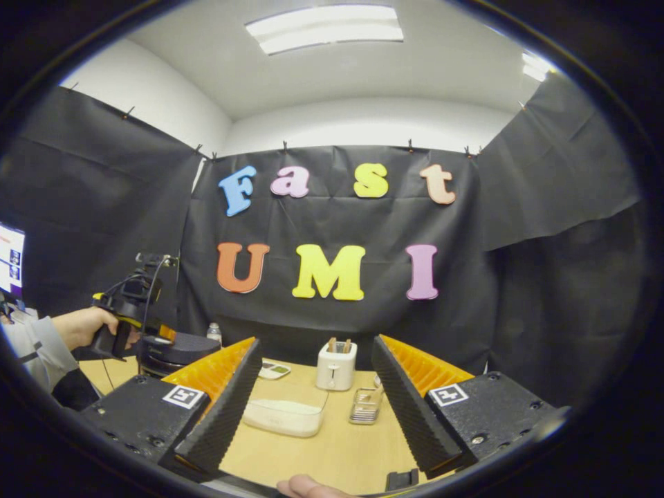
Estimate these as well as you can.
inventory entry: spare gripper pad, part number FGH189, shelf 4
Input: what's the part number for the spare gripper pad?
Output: the part number is FGH189.
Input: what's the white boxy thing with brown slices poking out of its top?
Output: it looks like a toaster with bread in it.
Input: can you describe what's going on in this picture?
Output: a fisheye view past two black and orange gripper fingers shows a wooden table with a few items on it, a person's hand holding a device on the left, and colorful letters on a black backdrop.
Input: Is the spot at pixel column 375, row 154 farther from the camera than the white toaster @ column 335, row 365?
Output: Yes.
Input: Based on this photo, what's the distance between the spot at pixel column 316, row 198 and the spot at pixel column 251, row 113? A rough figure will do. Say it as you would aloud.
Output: One thousand nine hundred eighteen millimetres.
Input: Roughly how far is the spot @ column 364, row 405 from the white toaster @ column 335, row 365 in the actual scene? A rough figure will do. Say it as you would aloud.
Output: Two hundred thirty-one millimetres.
